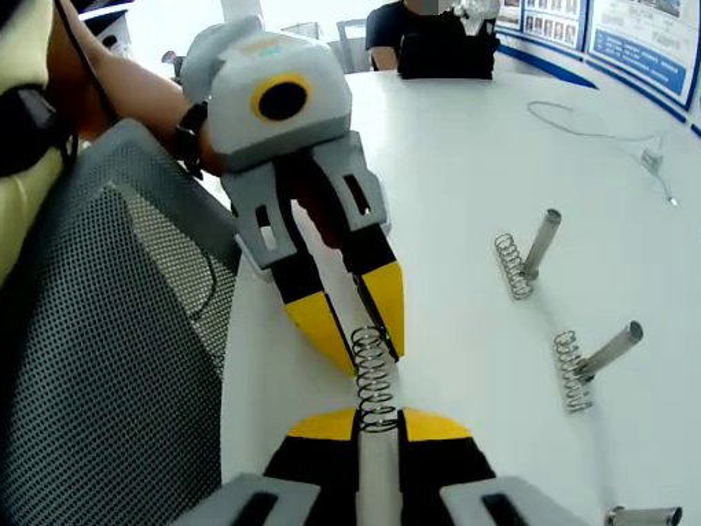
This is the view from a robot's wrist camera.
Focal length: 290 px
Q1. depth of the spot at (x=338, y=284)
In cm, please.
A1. The depth is 20.4 centimetres.

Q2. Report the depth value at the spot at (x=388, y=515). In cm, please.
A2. About 10.4 centimetres.

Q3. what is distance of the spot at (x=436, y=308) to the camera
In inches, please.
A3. Approximately 7.1 inches.

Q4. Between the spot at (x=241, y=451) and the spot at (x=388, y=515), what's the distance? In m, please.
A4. approx 0.091 metres

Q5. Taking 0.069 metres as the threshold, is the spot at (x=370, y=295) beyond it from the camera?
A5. yes

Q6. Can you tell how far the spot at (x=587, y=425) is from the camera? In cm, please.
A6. Its depth is about 10.7 centimetres.

